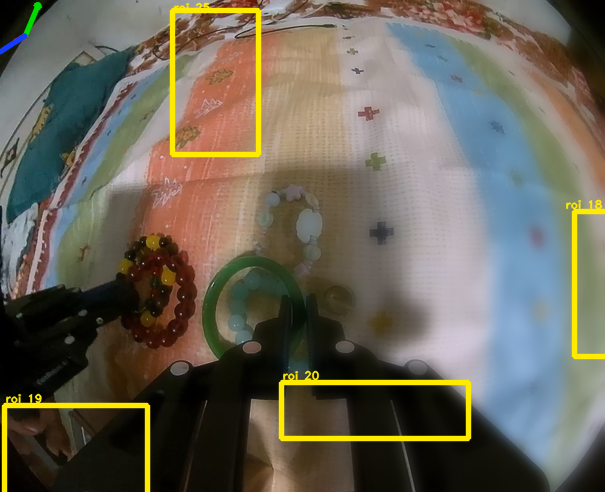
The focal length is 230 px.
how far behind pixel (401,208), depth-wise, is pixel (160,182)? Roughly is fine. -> approximately 55 millimetres
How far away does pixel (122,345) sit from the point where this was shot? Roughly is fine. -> approximately 147 millimetres
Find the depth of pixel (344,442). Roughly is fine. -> approximately 101 millimetres
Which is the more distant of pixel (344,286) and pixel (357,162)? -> pixel (357,162)
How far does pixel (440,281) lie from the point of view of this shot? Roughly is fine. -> approximately 127 millimetres
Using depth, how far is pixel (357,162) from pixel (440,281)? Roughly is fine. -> approximately 105 millimetres
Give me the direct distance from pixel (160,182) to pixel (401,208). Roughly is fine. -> approximately 226 millimetres
